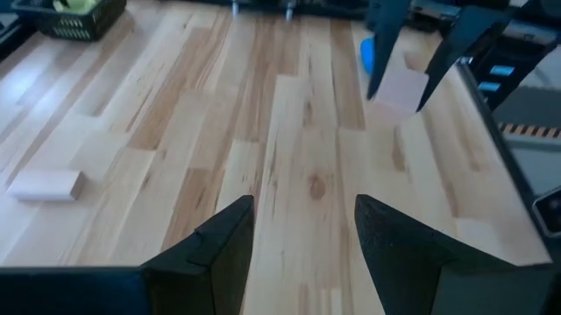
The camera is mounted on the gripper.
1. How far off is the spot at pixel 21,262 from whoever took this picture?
25 cm
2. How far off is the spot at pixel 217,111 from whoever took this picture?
39 cm
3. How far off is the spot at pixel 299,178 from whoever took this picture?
33 cm
